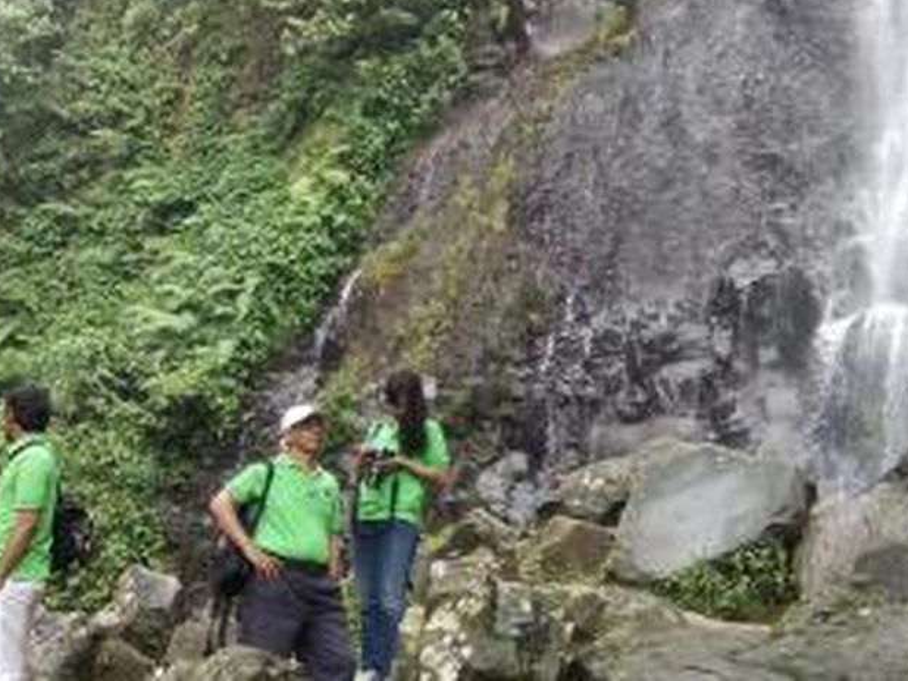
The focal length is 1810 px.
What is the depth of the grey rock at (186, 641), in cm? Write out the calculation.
Edges: (189, 619), (189, 662)
Actual span: about 27.1 cm
Span in pixels = 662 - 619 = 43 px
Depth = focal length * actual span / span in pixels = 1810 * 27.1 / 43 = 1140.7 cm
